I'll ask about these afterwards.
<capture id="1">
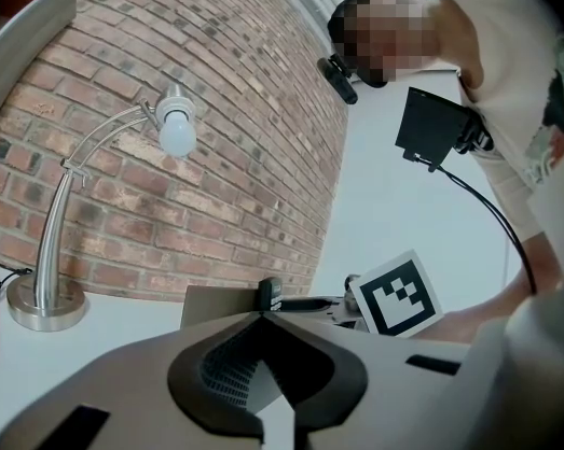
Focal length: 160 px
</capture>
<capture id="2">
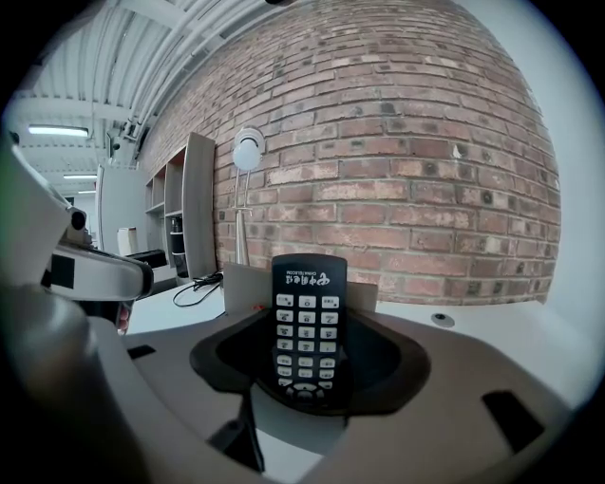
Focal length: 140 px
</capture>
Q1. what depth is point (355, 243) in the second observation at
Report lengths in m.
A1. 0.362

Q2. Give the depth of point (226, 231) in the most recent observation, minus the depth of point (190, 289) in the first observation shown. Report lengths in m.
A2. 0.429

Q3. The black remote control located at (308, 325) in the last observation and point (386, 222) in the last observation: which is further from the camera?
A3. point (386, 222) in the last observation

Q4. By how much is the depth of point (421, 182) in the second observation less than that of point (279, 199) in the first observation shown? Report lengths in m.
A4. 0.389

